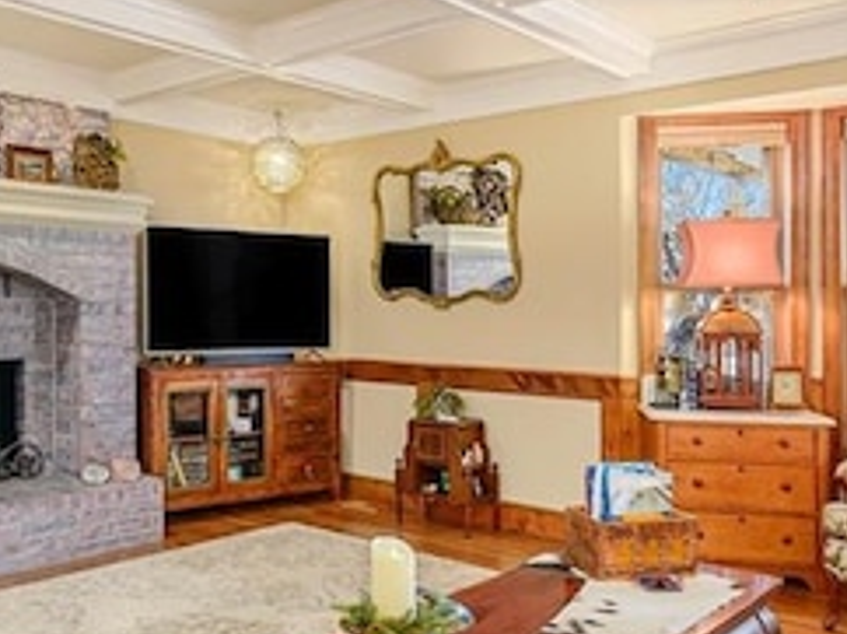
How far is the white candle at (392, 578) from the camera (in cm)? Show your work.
Edges: (392, 535), (391, 620)
True size ≈ 18.3 cm
Size in pixels = √((392 − 391)² + (620 − 535)²) = 85 px
Focal length ≈ 920 px
Depth = focal length × true size / size in pixels = 920 × 18.3 / 85 = 198.1 cm
